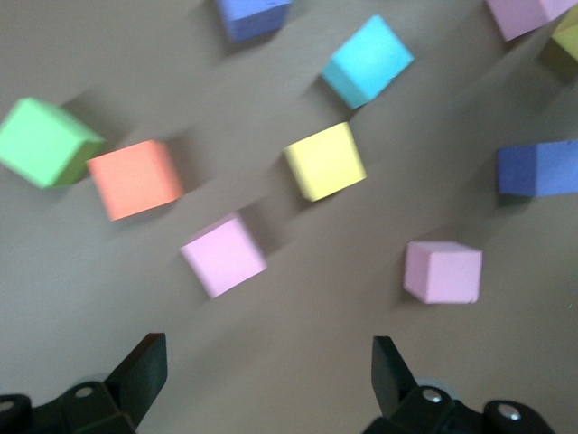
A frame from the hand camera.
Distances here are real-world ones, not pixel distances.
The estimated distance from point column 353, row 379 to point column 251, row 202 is 27.0cm.
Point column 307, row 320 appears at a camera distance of 44.3cm.
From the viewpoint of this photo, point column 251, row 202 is 41.5cm away.
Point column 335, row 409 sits 46.5cm from the camera.
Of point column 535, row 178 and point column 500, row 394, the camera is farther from point column 500, row 394.
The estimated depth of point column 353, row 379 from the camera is 46.3cm.
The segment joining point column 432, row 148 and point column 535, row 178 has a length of 11.7cm.
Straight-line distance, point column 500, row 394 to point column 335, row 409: 24.2cm.
